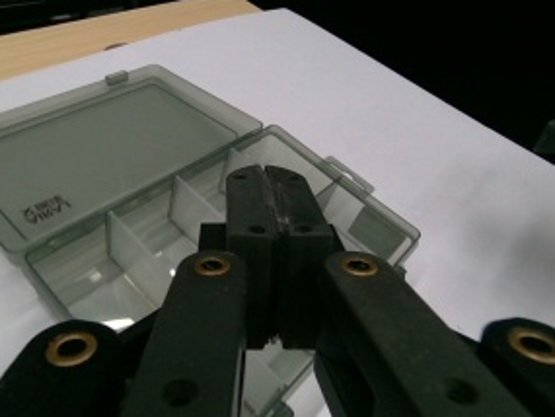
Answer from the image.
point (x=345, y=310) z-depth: 0.07 metres.
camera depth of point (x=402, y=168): 0.40 metres.
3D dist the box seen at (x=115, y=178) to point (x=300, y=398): 0.18 metres.
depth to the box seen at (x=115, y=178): 0.28 metres.
